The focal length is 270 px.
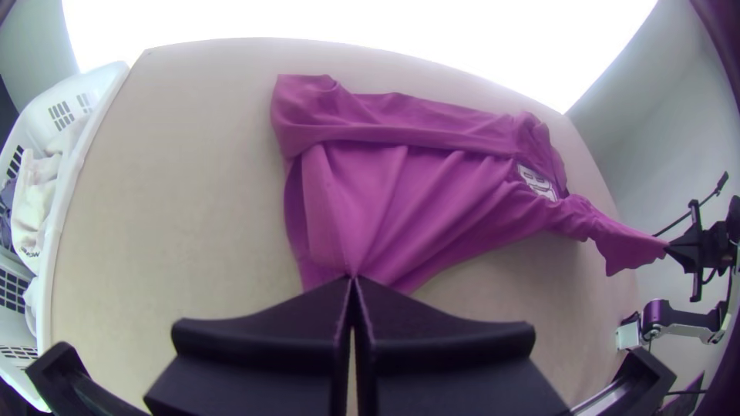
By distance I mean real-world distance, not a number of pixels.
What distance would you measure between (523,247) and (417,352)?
0.361 metres

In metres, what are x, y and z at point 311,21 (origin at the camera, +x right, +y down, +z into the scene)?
(-0.077, -0.374, 0.415)

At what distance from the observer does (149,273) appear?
7.47 inches

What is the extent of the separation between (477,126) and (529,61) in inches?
20.02

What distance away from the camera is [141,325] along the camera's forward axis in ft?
0.546

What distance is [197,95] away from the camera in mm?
293

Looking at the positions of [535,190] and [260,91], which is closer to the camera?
[260,91]

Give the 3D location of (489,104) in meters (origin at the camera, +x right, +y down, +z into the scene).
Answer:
(0.292, -0.230, 0.473)

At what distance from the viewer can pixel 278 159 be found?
27.9cm

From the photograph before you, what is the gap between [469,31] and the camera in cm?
46.5

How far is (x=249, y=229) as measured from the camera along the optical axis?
237 mm

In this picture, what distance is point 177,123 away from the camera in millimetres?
266

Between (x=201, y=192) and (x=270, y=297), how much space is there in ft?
0.418

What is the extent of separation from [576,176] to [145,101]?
87.8cm

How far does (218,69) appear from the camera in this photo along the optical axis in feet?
1.065

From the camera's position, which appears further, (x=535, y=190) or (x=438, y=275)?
(x=535, y=190)

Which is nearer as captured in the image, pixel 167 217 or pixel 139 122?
pixel 167 217

